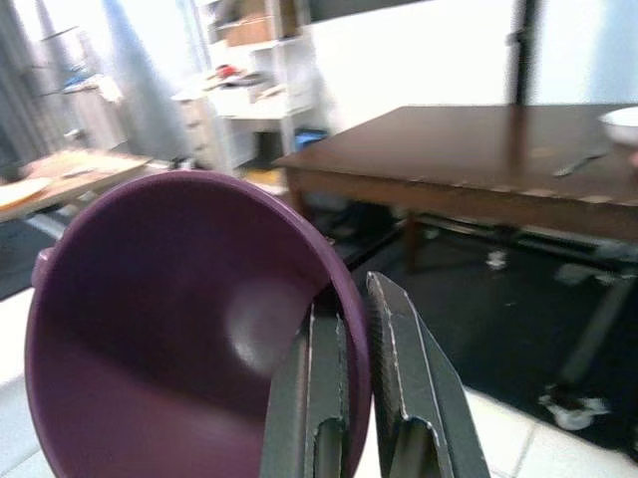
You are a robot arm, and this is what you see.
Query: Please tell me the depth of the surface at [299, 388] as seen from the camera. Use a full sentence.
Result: From the lens, the surface at [299, 388] is about 0.067 m away.
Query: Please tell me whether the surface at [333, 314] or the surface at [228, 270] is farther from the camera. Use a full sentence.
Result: Of the pair the surface at [333, 314] and the surface at [228, 270], the one farther out is the surface at [228, 270].
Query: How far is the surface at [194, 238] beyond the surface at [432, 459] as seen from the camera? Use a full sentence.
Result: The depth gap between the surface at [432, 459] and the farther surface at [194, 238] is 0.061 m.
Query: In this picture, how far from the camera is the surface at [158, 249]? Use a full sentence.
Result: Along the camera's viewing axis, the surface at [158, 249] is 0.118 m out.
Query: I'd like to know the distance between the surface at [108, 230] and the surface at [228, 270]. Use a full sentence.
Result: The distance separating the surface at [108, 230] and the surface at [228, 270] is roughly 0.040 m.
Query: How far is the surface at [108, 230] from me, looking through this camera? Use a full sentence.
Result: The surface at [108, 230] lies at roughly 0.102 m from the camera.
